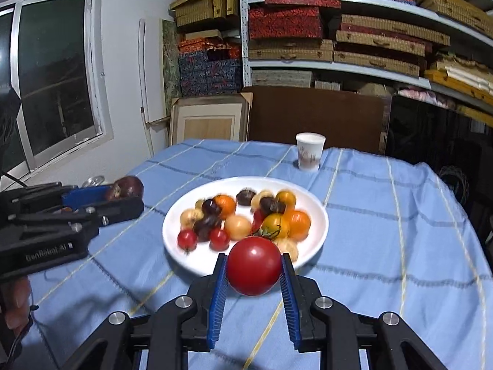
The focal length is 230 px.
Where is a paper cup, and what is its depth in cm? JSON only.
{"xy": [311, 144], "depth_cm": 51.1}
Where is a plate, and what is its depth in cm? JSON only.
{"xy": [199, 258], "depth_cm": 30.9}
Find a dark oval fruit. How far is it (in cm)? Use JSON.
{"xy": [246, 195], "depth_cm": 41.5}
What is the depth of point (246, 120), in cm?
137.6
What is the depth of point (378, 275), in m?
0.273
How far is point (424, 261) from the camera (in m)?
0.275
